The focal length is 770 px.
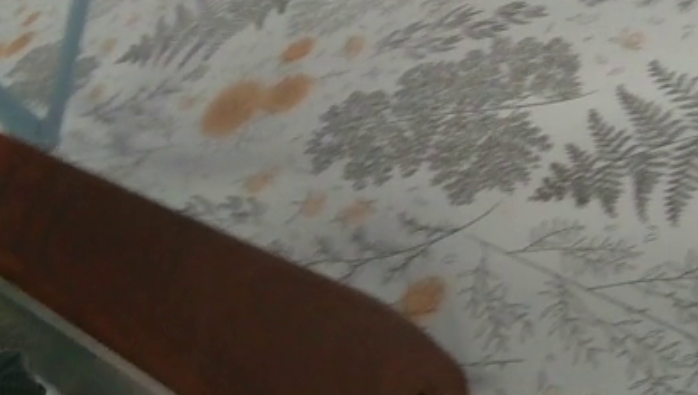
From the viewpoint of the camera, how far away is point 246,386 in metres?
0.190

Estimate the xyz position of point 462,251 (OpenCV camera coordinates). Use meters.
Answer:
(0.050, 0.023, 0.339)

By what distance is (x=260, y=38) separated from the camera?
52.5 cm

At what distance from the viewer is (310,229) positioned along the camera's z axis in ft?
1.285

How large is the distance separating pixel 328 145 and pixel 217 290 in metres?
0.235

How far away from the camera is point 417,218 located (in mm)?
361

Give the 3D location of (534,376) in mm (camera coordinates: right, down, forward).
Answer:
(70, 66, 289)

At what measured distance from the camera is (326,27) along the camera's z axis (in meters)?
0.495

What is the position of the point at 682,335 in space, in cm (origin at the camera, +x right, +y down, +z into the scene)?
(11.9, 4.9, 26.9)

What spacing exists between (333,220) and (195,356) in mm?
210

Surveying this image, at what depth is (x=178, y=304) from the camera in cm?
18.4

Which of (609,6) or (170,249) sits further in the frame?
(609,6)

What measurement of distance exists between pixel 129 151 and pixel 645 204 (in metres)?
0.340

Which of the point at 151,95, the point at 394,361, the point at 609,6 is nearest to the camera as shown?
the point at 394,361

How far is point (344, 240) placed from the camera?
0.377 m

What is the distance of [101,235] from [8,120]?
13.06 inches

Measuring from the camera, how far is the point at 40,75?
65.3 cm

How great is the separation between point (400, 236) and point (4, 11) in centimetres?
60.4

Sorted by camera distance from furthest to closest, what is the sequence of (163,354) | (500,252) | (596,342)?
1. (500,252)
2. (596,342)
3. (163,354)

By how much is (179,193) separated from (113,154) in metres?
0.088

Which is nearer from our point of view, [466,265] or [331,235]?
[466,265]

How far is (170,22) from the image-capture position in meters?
0.603
